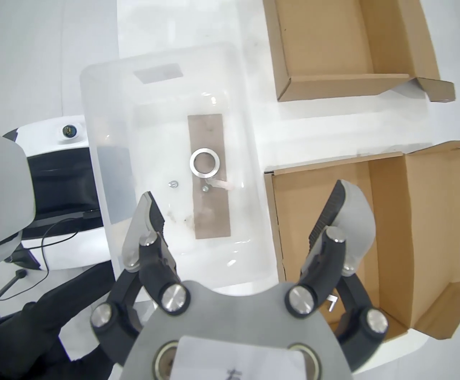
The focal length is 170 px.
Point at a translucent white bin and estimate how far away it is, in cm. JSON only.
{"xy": [138, 102], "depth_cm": 28.2}
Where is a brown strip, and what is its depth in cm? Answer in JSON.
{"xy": [211, 214], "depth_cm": 30.4}
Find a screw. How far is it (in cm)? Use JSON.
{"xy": [101, 316], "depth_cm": 6.3}
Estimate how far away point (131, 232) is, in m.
0.091
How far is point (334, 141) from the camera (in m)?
0.319
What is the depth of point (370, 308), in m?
0.066
